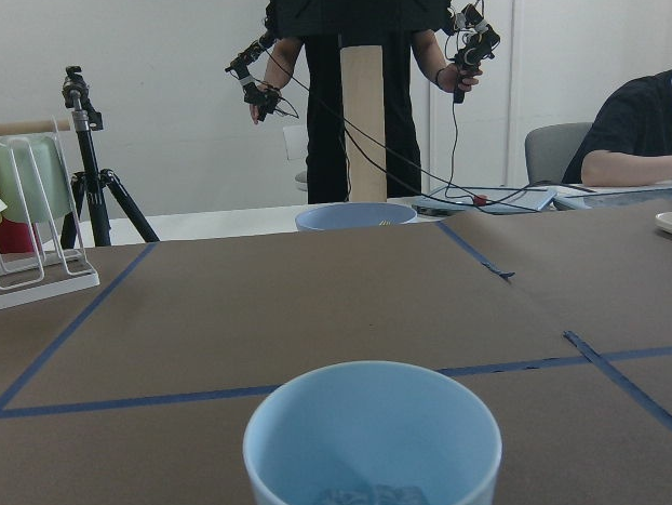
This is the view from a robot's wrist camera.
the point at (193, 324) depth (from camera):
17.2 inches.
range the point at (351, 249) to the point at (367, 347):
10.0 inches.
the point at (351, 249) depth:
24.5 inches.
